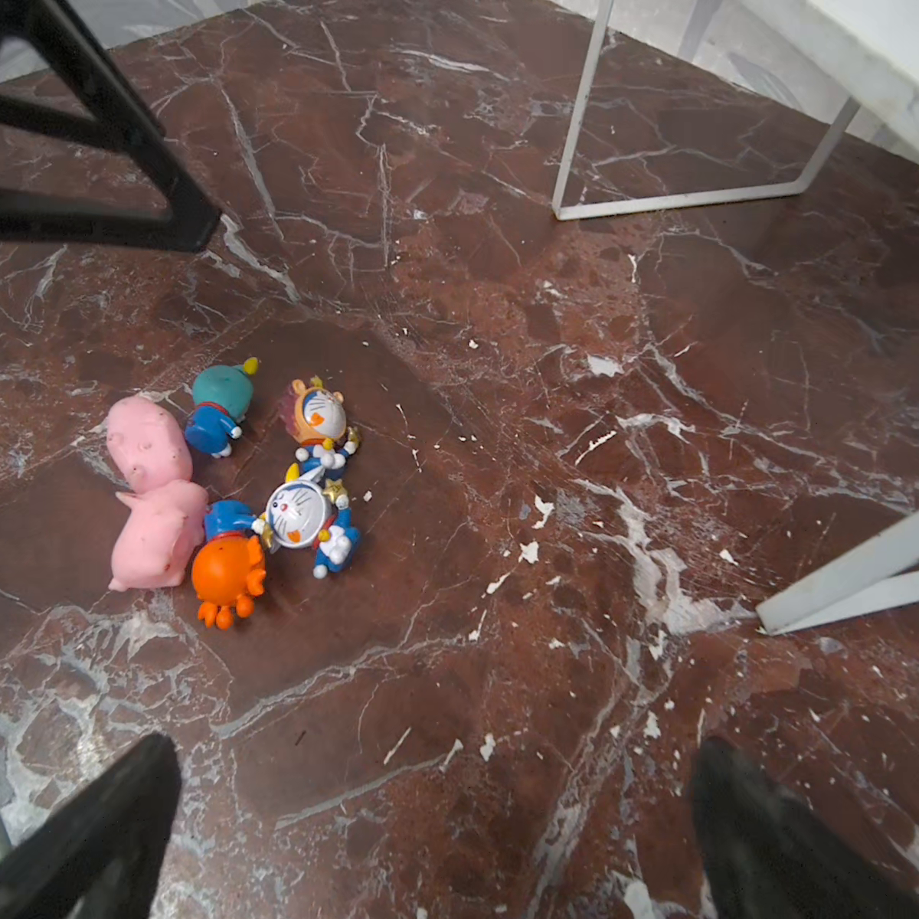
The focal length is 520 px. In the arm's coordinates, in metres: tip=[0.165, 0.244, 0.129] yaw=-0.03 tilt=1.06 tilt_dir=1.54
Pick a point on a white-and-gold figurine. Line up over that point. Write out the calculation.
White-and-gold figurine: at (297, 511)
Where the gripper would land: (420, 798)
Gap right in the image ≈ -0.053 m
Gap up in the image ≈ 0.098 m
Image right, in the arm's axes = (cos(yaw), sin(yaw)) = (cos(-0.03), sin(-0.03)) = (1.000, -0.030)
Image up, in the arm's axes = (-sin(yaw), cos(yaw)) = (0.030, 1.000)
Move = gap right × image right + gap up × image up = -0.053 × (1.000, -0.030) + 0.098 × (0.030, 1.000) = (-0.050, 0.100) m
Target = tip + move = (0.165, 0.244) + (-0.050, 0.100) = (0.115, 0.344) m
Distance to move = √((-0.050)² + 0.100²) = 0.112 m
Lined up before the move (within 0.02 m)? 0.112 ≥ 0.02, so no
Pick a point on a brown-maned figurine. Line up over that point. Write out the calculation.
Brown-maned figurine: at (316, 414)
Where the gripper would land: (420, 798)
Gap right in the image ≈ -0.050 m
Gap up in the image ≈ 0.149 m
Image right, in the arm's axes = (cos(yaw), sin(yaw)) = (cos(-0.03), sin(-0.03)) = (1.000, -0.030)
Image up, in the arm's axes = (-sin(yaw), cos(yaw)) = (0.030, 1.000)
Move = gap right × image right + gap up × image up = -0.050 × (1.000, -0.030) + 0.149 × (0.030, 1.000) = (-0.046, 0.150) m
Target = tip + move = (0.165, 0.244) + (-0.046, 0.150) = (0.119, 0.394) m
Distance to move = √((-0.046)² + 0.150²) = 0.157 m
Lined up before the move (within 0.02 m)? 0.157 ≥ 0.02, so no
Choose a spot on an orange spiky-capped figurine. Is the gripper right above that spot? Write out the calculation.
Orange spiky-capped figurine: at (226, 568)
Where the gripper would land: (420, 798)
Gap right in the image ≈ -0.079 m
Gap up in the image ≈ 0.075 m
Image right, in the arm's axes = (cos(yaw), sin(yaw)) = (cos(-0.03), sin(-0.03)) = (1.000, -0.030)
Image up, in the arm's axes = (-sin(yaw), cos(yaw)) = (0.030, 1.000)
Move = gap right × image right + gap up × image up = -0.079 × (1.000, -0.030) + 0.075 × (0.030, 1.000) = (-0.077, 0.077) m
Target = tip + move = (0.165, 0.244) + (-0.077, 0.077) = (0.088, 0.321) m
Distance to move = √((-0.077)² + 0.077²) = 0.109 m
Lined up (within 0.02 m)? 0.109 ≥ 0.02, so no
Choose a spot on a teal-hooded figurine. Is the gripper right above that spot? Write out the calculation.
Teal-hooded figurine: at (218, 391)
Where the gripper would land: (420, 798)
Gap right in the image ≈ -0.102 m
Gap up in the image ≈ 0.164 m
Image right, in the arm's axes = (cos(yaw), sin(yaw)) = (cos(-0.03), sin(-0.03)) = (1.000, -0.030)
Image up, in the arm's axes = (-sin(yaw), cos(yaw)) = (0.030, 1.000)
Move = gap right × image right + gap up × image up = -0.102 × (1.000, -0.030) + 0.164 × (0.030, 1.000) = (-0.097, 0.167) m
Target = tip + move = (0.165, 0.244) + (-0.097, 0.167) = (0.068, 0.411) m
Distance to move = √((-0.097)² + 0.167²) = 0.193 m
Lined up (within 0.02 m)? 0.193 ≥ 0.02, so no
